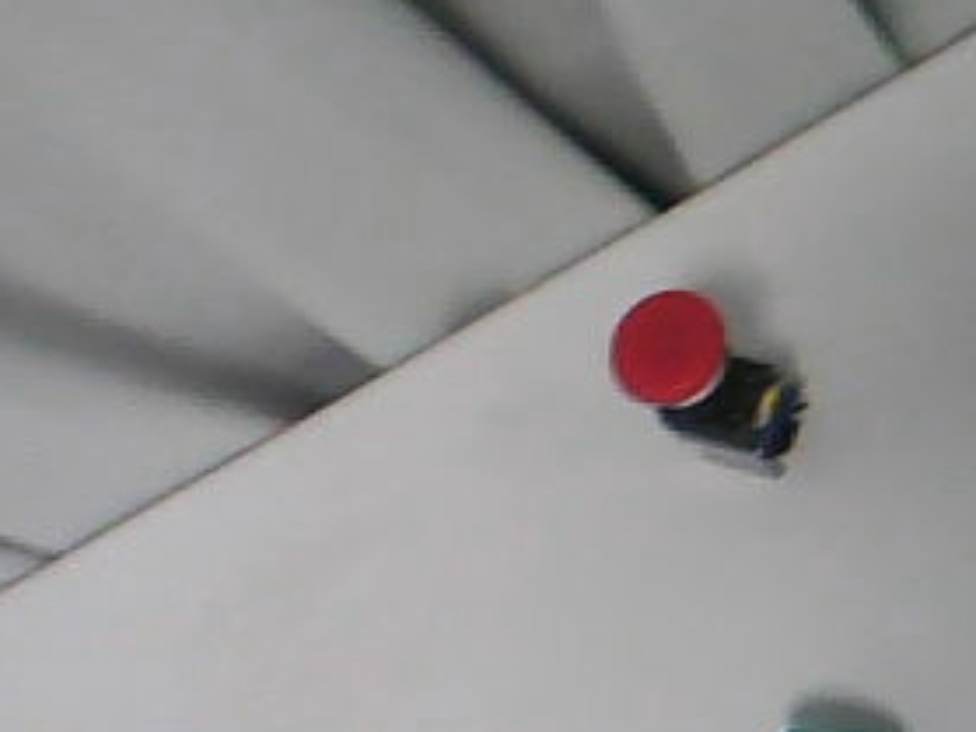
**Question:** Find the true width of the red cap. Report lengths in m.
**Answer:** I'd put it at 0.036 metres.

